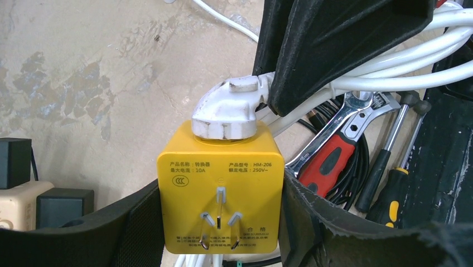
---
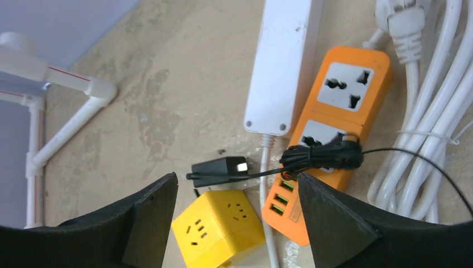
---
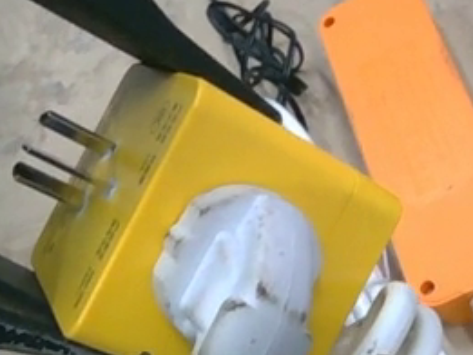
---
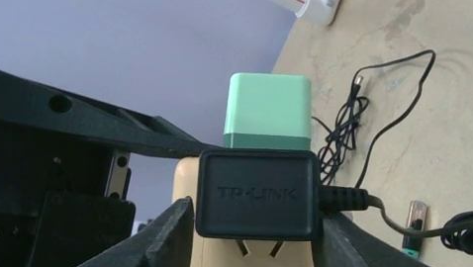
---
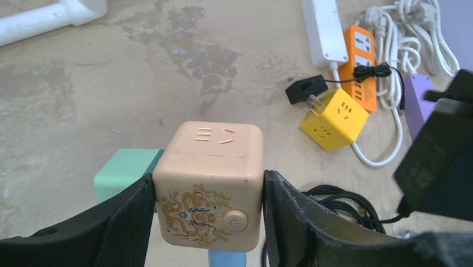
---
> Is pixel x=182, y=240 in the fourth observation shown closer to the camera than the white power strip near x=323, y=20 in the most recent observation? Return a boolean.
true
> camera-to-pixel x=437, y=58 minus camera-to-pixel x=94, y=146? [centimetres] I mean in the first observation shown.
-18.6
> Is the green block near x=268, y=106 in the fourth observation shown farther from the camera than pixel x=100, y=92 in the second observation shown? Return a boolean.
false
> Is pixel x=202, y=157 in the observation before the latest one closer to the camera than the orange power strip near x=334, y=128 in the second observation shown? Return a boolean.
true
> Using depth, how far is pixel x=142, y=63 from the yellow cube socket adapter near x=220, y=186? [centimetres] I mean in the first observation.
28.5
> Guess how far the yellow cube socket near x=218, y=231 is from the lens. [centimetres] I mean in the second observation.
19.9
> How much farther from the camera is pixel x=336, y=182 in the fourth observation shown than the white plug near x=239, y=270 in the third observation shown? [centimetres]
31.7
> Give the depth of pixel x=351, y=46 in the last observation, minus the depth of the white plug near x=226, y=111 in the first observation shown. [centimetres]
33.7
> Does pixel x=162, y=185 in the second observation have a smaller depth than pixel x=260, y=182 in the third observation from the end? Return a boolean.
true
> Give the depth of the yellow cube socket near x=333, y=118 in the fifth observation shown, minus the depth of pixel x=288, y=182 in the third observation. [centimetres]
19.1
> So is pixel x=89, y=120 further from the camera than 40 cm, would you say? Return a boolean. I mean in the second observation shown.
true
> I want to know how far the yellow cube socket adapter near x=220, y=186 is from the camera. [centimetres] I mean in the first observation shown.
11.2
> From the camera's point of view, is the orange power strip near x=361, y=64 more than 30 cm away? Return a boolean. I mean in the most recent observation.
true
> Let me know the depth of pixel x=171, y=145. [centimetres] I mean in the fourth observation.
18.4
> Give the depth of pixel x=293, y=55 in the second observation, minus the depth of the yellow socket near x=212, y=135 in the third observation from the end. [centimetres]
5.6
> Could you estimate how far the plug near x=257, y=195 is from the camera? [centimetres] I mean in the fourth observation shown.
12.0
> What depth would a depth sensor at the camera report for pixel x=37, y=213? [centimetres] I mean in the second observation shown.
56.5
